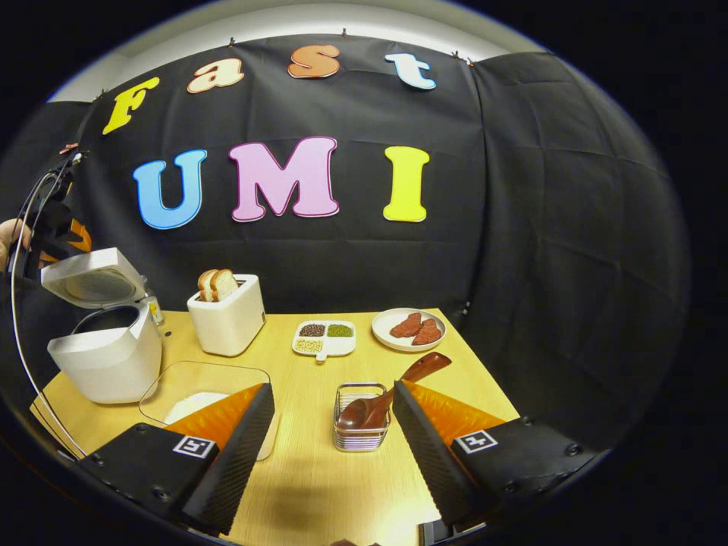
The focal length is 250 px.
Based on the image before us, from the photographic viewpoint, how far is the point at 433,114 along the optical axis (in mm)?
736

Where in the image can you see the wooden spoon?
(393,390)

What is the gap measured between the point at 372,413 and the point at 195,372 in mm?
421

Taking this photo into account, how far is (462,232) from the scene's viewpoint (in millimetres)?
909

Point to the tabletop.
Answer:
(314, 485)

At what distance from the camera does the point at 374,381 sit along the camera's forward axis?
450 mm

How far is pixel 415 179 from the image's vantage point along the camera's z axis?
806 mm

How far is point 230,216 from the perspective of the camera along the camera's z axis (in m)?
0.707

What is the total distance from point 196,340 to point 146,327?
0.638 ft

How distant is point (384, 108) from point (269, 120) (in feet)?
1.354

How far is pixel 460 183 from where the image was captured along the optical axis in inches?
33.37

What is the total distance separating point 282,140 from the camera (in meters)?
0.668

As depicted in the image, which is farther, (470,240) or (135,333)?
(470,240)

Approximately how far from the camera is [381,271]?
0.884m

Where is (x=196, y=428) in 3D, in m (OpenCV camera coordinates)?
(-0.071, 0.079, 0.066)

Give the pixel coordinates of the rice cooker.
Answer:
(105, 334)

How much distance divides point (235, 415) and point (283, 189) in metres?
0.774

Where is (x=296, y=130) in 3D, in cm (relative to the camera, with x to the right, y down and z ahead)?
(-20.5, -55.4, 66.6)

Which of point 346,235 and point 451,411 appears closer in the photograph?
point 451,411

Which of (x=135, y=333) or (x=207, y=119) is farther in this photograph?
(x=207, y=119)
